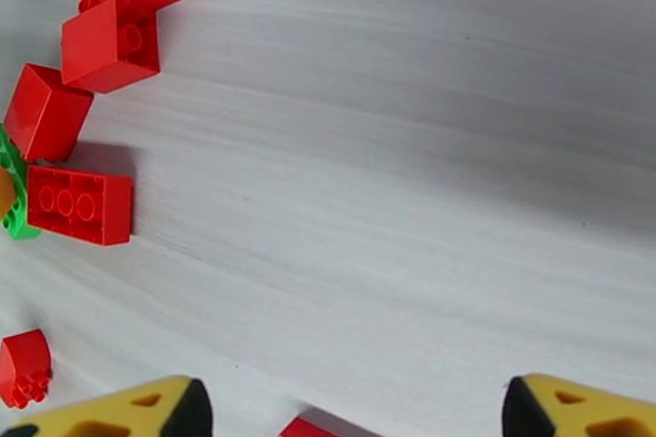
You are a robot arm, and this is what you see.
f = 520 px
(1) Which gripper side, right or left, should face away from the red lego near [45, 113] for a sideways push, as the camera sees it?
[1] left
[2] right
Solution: 2
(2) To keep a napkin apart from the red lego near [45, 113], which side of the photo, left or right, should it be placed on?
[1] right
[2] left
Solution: 1
